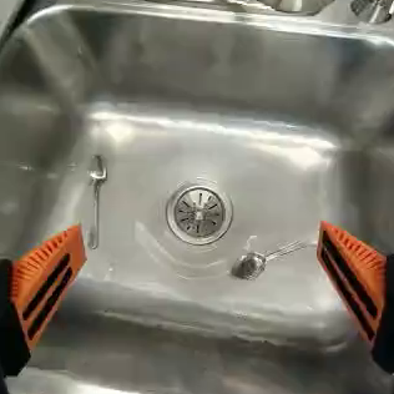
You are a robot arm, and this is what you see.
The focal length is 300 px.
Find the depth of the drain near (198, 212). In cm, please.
That's 51.4 centimeters.

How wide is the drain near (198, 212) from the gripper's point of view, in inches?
About 4.2 inches.

